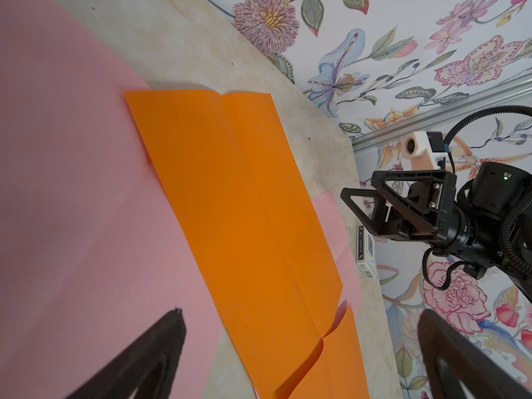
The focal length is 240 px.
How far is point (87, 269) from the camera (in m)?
0.121
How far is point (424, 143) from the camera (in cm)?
31.8
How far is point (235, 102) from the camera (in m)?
0.255
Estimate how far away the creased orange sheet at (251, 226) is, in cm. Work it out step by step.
Actual span ~ 28.5 cm
Opposite edges: (194, 91), (310, 366)
Span in the image = sqrt((310 - 194)**2 + (366 - 91)**2) = 298 px
Depth = focal length * actual span / span in the image = 240 * 28.5 / 298 = 23.0 cm
